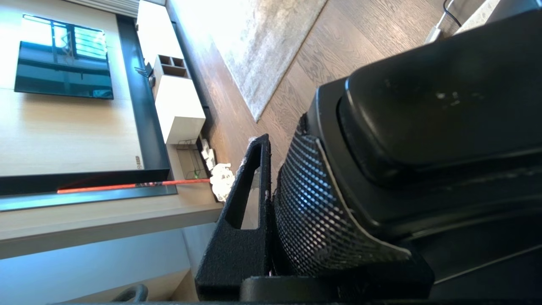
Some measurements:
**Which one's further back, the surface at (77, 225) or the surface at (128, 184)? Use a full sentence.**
Of the surface at (77, 225) and the surface at (128, 184), the one with the larger depth is the surface at (128, 184).

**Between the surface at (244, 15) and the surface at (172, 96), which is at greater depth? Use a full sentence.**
Of the surface at (244, 15) and the surface at (172, 96), the one with the larger depth is the surface at (172, 96).

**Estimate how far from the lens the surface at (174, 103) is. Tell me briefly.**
The surface at (174, 103) is at a depth of 2.78 m.

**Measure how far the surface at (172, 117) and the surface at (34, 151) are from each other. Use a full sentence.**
From the surface at (172, 117) to the surface at (34, 151) it is 1.18 m.

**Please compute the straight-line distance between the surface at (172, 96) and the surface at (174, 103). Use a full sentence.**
The surface at (172, 96) and the surface at (174, 103) are 0.10 m apart.

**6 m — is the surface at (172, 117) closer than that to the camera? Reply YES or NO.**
YES

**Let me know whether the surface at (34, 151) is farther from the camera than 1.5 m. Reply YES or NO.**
YES

